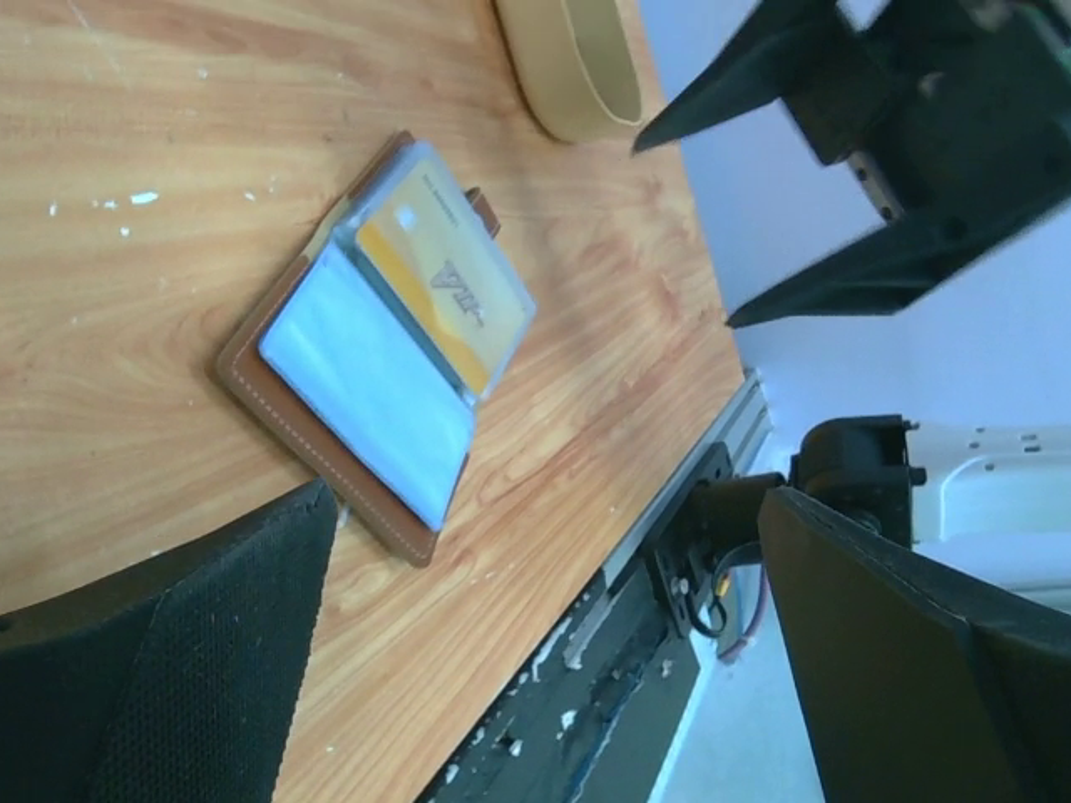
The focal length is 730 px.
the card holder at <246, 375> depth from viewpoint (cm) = 21
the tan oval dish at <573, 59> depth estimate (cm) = 40
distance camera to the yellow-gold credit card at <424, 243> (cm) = 28
